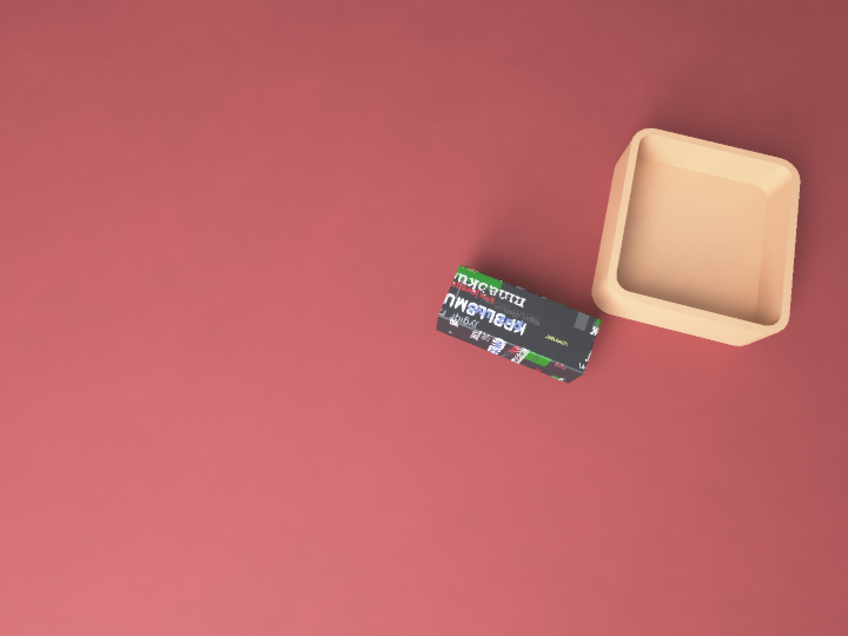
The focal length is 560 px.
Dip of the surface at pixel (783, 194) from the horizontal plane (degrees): 90
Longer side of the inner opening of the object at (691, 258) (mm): 109
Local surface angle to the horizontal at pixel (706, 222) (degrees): 0
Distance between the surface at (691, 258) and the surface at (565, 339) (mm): 116
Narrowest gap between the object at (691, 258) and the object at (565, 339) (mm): 20
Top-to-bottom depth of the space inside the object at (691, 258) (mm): 26
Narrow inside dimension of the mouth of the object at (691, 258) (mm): 97
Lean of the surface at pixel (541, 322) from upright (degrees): 90
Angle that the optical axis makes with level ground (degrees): 74
